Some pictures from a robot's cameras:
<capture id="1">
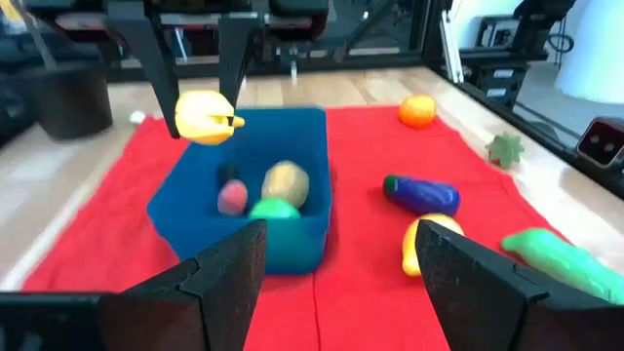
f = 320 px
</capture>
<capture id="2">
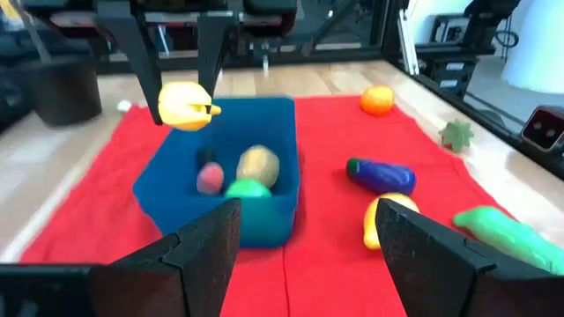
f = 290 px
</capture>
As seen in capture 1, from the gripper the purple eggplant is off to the right.
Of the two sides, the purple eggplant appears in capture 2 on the right.
